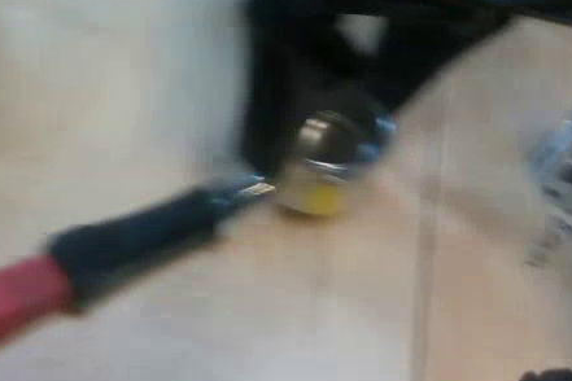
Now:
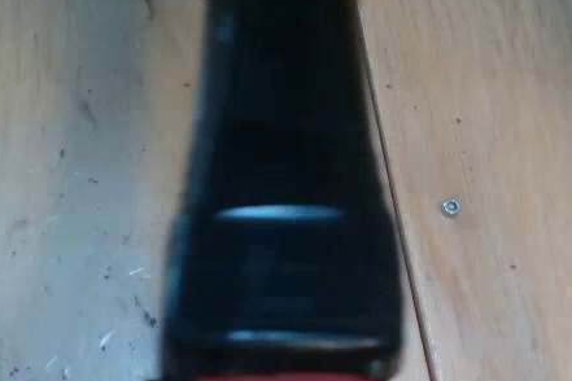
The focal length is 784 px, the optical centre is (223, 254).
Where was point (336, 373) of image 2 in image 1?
moved
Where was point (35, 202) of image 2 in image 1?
[165, 299]
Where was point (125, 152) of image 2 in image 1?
[238, 286]
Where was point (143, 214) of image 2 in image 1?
[237, 332]
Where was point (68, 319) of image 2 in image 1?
out of view
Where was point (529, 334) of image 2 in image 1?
out of view
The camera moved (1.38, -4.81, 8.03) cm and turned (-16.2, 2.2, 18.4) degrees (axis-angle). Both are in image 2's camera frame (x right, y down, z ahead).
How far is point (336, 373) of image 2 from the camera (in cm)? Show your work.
Same point in image 1: it moved, so can't triangulate
Estimated depth ≈ 8.9 cm
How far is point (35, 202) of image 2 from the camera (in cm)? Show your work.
Same point in image 1: (165, 299)
Lens distortion: small
With the camera's turn undone = (165, 299) rotated by (16.2, -2.2, -18.4) degrees = (115, 100)
Disparity in y = 100 - 202 = -102 px
Pixels from centre = 100 - 254 = -154 px
Depth = (focal length × move down - pixels from centre × move ahead) / disparity = (784 × (-4.81) - (-154) × 8.03) / (-102) = (-3771.04 - (-1236.62)) / (-102) = -2534.42 / (-102) = 24.8 cm
